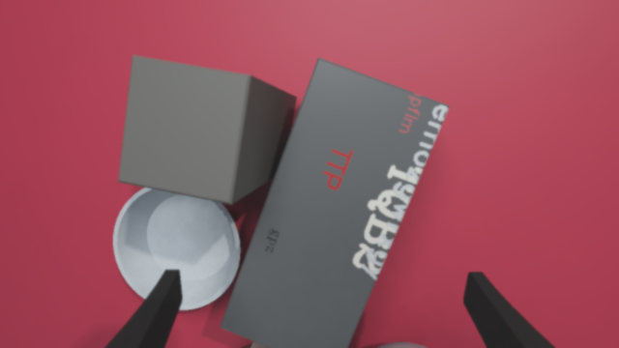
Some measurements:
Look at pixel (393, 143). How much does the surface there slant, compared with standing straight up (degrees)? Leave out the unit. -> 90
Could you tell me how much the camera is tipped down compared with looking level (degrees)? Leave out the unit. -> 81
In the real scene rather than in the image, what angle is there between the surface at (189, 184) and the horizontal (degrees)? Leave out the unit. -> 0
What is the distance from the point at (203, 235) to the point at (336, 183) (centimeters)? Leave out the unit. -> 10.5
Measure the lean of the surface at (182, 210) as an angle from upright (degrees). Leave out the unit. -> 90
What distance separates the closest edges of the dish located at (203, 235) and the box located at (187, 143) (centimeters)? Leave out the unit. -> 1.4
